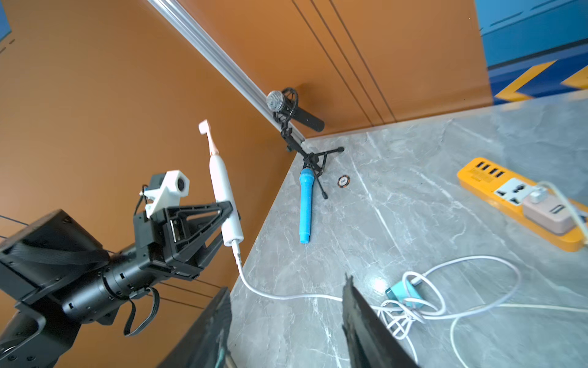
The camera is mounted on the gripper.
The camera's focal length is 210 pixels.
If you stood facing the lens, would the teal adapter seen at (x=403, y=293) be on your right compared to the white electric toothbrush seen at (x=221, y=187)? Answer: no
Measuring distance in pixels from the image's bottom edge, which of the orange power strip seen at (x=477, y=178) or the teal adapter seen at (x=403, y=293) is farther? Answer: the orange power strip
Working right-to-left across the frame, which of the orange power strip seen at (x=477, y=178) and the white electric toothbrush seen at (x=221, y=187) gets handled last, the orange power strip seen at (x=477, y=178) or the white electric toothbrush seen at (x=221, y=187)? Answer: the white electric toothbrush
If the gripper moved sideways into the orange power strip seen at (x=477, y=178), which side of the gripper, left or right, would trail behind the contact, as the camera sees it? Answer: left
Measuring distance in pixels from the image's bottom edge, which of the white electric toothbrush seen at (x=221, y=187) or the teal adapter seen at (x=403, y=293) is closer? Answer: the teal adapter
